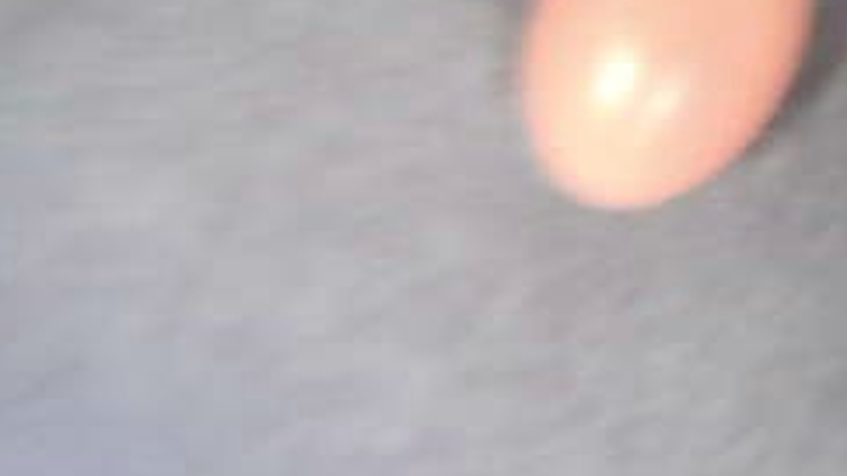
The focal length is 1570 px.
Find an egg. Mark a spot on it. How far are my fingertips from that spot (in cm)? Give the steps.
Where the fingertips would meet: at (379, 474), depth ≈ 13.4 cm
Egg: at (670, 33), depth ≈ 24.7 cm
Forward = object depth − fingertip depth = 24.7 − 13.4 = 11.3 cm
Right of the fingertips ≈ 4.5 cm
Down from the fingertips ≈ -4.7 cm
Distance = √(forward² + right² + down²) = √(11.3² + 4.5² + (-4.7)²) = 13.0 cm
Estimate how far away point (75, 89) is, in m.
0.31
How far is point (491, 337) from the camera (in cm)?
28.8
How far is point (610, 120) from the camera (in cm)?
25.0
